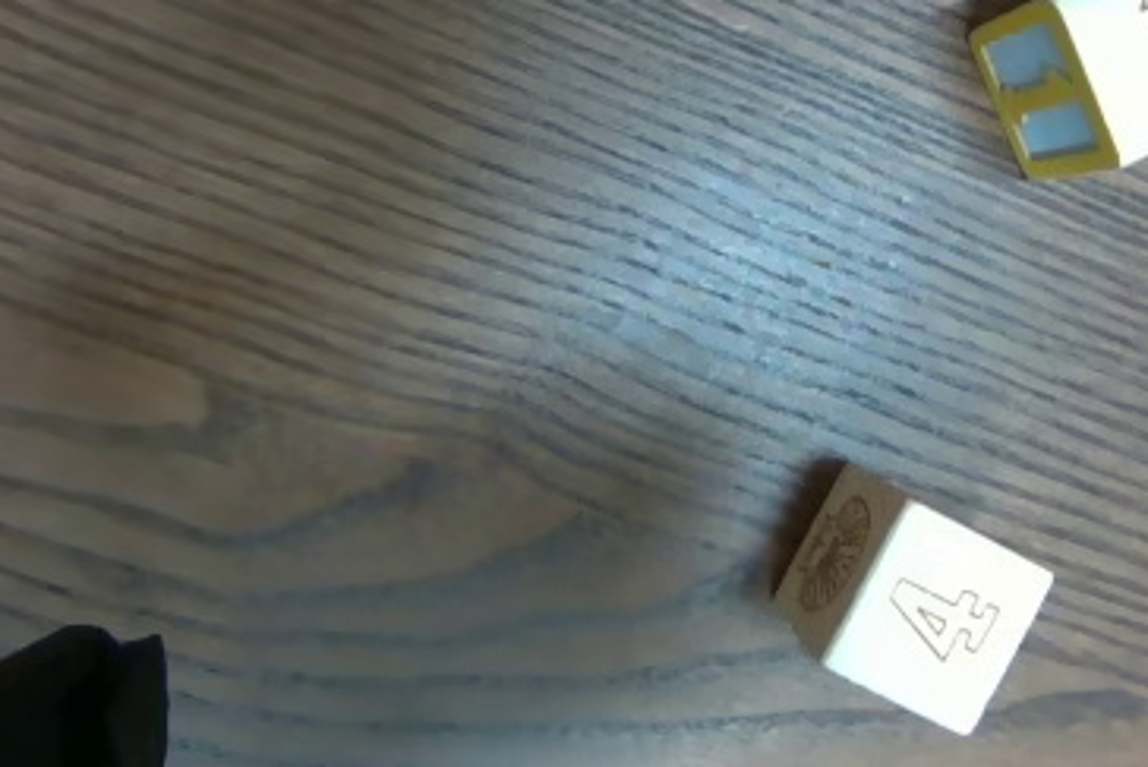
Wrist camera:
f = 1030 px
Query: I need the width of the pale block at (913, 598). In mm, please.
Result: About 39 millimetres, judging by the image.
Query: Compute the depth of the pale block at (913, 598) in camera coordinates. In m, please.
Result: Approximately 0.163 metres.
